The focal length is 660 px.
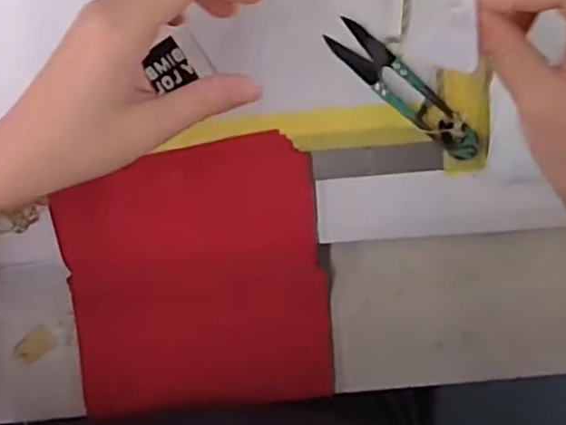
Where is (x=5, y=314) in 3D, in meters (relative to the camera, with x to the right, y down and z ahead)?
(-0.178, 0.066, 0.416)

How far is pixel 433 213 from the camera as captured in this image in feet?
1.340

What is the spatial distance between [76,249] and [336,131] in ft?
0.559

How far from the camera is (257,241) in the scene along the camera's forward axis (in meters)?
0.393

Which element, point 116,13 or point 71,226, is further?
point 71,226

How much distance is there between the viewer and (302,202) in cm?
38.9

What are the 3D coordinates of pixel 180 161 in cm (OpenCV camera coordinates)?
(-5.9, -2.9, 37.5)

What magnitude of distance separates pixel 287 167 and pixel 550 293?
0.629 feet

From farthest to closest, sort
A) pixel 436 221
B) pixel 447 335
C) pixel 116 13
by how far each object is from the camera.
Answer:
pixel 447 335
pixel 436 221
pixel 116 13

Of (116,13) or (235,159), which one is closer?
(116,13)

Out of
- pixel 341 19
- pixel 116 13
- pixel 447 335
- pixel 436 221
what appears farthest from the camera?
pixel 447 335

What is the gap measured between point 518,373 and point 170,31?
0.308 m

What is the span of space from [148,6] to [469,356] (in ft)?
1.027

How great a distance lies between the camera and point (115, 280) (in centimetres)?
39.7

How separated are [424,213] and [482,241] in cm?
4.5

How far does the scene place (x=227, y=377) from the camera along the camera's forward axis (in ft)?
1.356

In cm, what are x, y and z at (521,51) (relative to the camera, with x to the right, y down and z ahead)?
(9.5, -6.5, 26.8)

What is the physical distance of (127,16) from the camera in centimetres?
26.0

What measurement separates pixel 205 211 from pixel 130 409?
0.142m

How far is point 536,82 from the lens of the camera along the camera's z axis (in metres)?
0.272

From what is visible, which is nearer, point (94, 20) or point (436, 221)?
point (94, 20)

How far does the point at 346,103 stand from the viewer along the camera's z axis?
1.281 ft

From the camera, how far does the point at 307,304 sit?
0.409 meters
